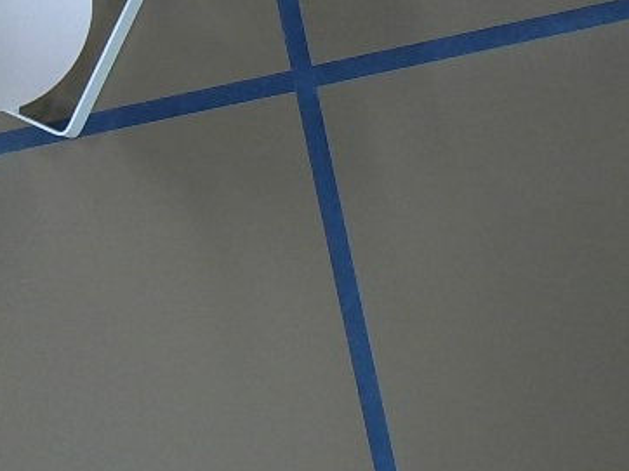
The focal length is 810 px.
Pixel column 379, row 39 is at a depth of 373 mm.
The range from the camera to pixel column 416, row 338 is 376 mm.
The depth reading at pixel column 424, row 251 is 374 mm.
